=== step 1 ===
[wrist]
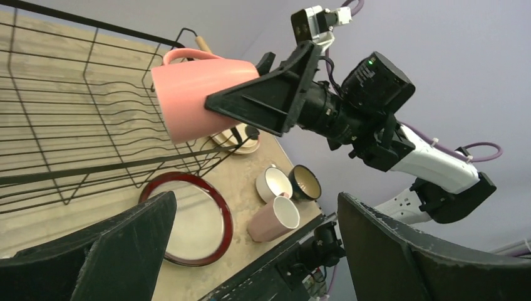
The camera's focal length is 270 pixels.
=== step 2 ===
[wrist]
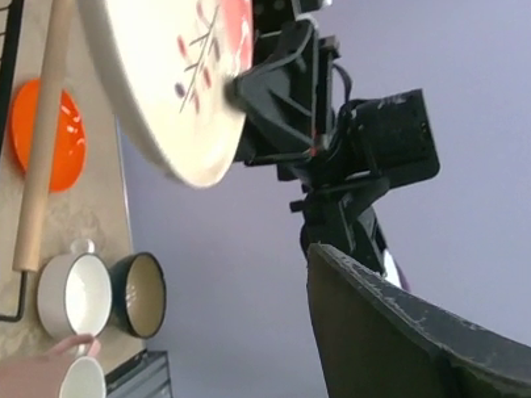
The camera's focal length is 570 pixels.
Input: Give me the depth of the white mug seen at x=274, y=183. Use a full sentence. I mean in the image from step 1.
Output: Relative to the camera, the white mug seen at x=274, y=183 sits at a depth of 77.2cm.
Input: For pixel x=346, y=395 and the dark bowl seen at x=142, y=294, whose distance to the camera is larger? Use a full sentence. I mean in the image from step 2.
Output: Of pixel x=346, y=395 and the dark bowl seen at x=142, y=294, the one sitting further away is the dark bowl seen at x=142, y=294.
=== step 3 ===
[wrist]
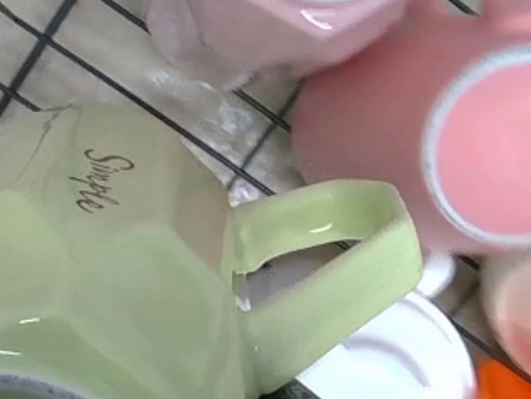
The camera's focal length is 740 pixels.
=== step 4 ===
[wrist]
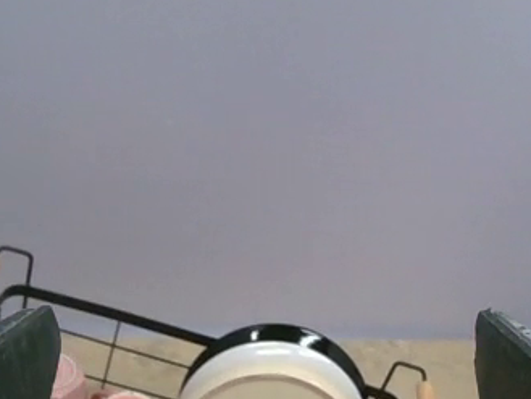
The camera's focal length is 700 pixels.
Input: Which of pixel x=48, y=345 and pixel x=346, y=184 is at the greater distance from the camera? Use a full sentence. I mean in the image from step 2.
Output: In terms of distance to the camera, between pixel x=48, y=345 and pixel x=346, y=184 the larger belongs to pixel x=48, y=345.
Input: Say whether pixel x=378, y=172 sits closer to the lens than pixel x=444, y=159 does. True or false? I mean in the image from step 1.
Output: false
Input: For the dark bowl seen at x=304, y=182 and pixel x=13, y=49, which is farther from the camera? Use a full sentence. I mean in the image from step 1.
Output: For the dark bowl seen at x=304, y=182 versus pixel x=13, y=49, the deeper object is the dark bowl seen at x=304, y=182.
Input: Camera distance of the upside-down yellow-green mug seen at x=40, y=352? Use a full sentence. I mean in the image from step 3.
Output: The upside-down yellow-green mug seen at x=40, y=352 appears at a camera distance of 9.0cm.
